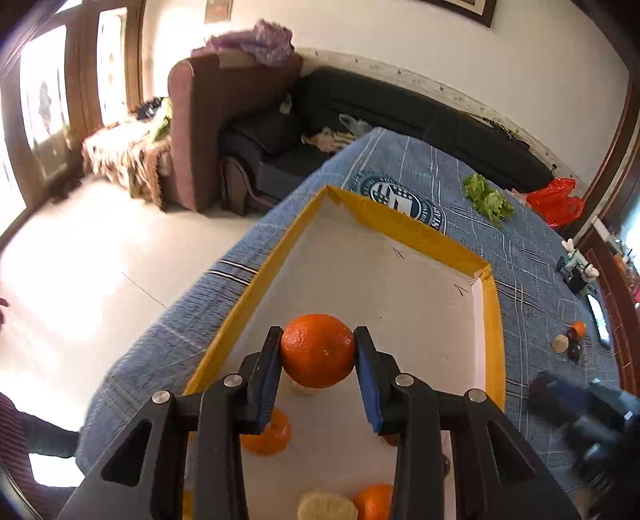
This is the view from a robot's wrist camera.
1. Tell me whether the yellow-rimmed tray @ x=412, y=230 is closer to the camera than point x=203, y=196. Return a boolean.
true
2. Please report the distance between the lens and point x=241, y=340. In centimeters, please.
17.3 cm
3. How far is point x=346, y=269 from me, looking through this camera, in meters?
0.243 m
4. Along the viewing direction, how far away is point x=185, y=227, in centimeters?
126.6 cm
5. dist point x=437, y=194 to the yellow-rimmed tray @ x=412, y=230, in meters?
0.210 m
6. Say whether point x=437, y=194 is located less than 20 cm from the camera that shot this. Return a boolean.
false
